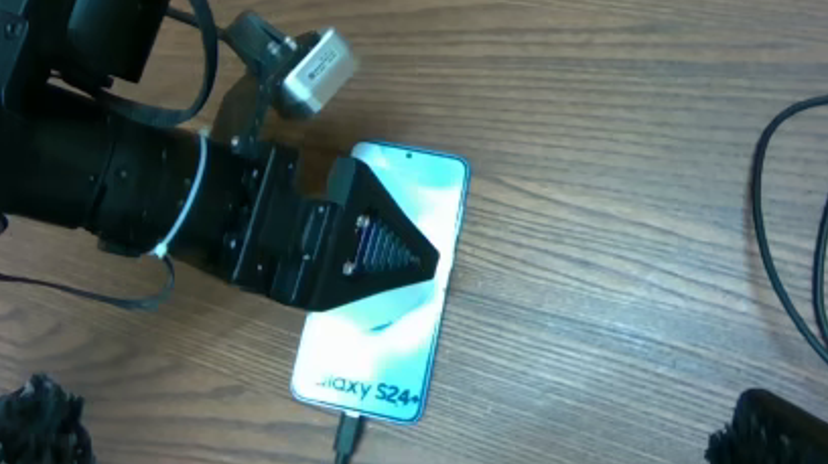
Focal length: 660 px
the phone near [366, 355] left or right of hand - Left
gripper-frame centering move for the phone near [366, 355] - 28 mm to the left, 180 mm down
